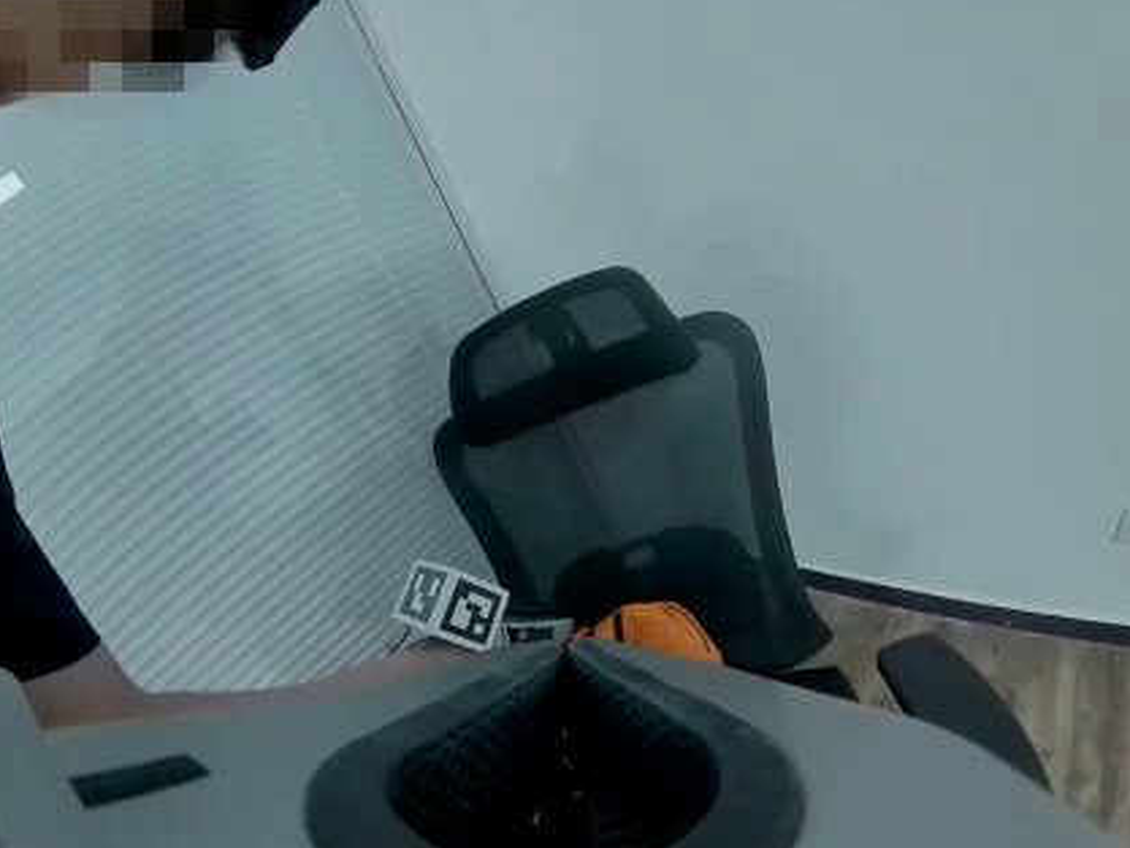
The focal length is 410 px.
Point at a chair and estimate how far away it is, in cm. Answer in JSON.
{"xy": [602, 432], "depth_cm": 60.7}
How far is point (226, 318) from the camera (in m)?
0.450
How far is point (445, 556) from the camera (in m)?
0.693
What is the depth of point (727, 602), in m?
0.552
